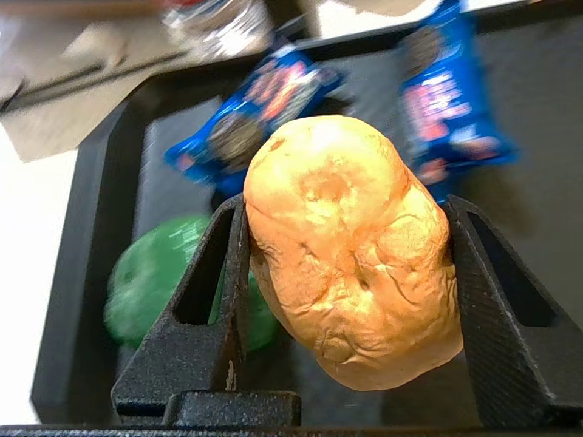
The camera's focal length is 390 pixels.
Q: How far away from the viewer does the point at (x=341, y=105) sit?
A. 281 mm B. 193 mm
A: A. 281 mm
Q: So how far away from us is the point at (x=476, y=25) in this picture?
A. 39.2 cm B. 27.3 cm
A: B. 27.3 cm
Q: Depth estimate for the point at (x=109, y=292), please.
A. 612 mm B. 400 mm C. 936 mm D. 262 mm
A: D. 262 mm
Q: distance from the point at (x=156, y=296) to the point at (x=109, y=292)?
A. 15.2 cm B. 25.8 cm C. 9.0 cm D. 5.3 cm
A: C. 9.0 cm
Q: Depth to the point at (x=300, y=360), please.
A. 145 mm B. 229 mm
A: B. 229 mm
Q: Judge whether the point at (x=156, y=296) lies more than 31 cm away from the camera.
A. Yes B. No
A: B. No
